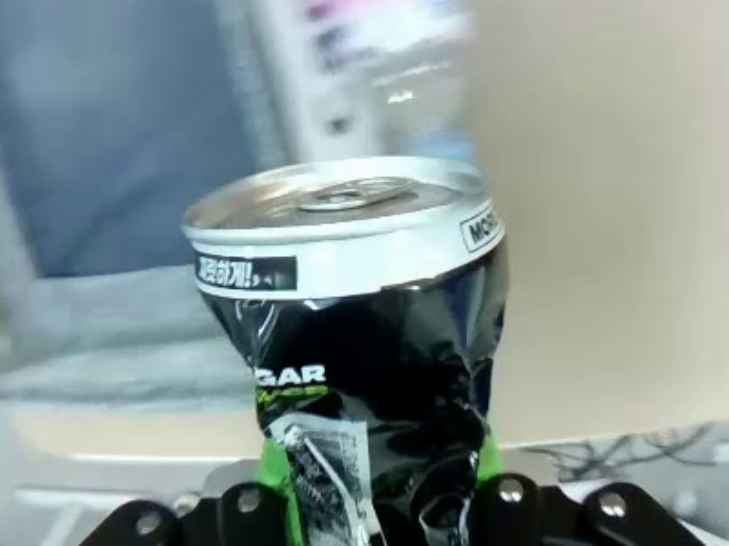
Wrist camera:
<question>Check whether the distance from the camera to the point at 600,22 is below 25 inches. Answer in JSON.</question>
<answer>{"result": true}</answer>
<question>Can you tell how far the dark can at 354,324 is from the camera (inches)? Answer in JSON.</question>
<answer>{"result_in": 4.3}</answer>
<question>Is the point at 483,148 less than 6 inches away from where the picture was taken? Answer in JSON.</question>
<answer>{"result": false}</answer>
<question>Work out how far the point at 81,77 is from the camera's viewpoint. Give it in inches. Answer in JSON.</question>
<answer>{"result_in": 12.3}</answer>
